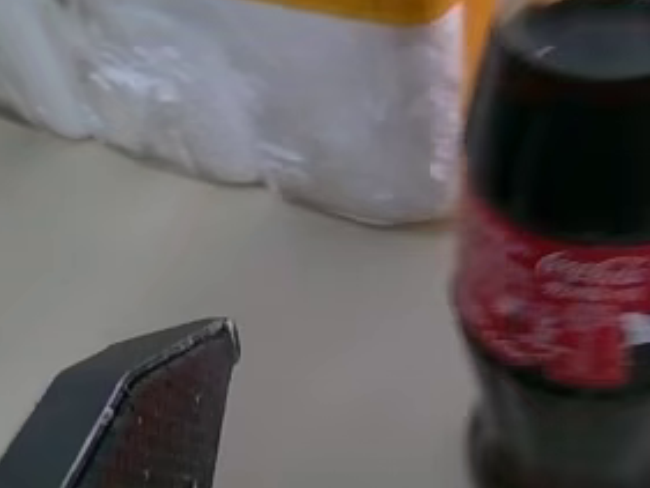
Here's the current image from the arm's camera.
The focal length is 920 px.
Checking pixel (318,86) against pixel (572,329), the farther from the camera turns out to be pixel (318,86).
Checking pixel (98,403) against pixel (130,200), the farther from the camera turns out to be pixel (130,200).
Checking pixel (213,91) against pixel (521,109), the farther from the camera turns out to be pixel (213,91).
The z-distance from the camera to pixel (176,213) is 35 cm.
